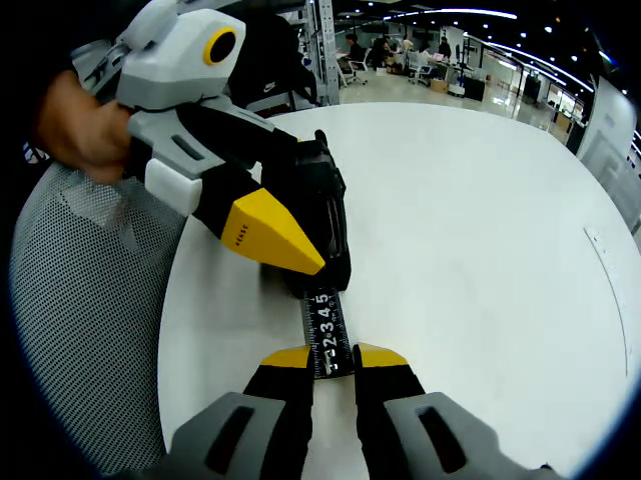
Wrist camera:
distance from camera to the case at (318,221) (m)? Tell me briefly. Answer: The z-distance from the camera to the case at (318,221) is 0.111 meters.
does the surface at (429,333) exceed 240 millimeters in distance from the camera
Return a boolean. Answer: False
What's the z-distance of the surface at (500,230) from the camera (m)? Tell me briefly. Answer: The surface at (500,230) lies at roughly 0.168 meters from the camera.
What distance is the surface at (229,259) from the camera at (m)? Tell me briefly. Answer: The surface at (229,259) lies at roughly 0.177 meters from the camera.
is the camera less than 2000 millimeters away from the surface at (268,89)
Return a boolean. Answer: True
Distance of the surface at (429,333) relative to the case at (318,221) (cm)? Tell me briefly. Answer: Measured in 3D, the distance from the case at (318,221) to the surface at (429,333) is 10.5 centimeters.
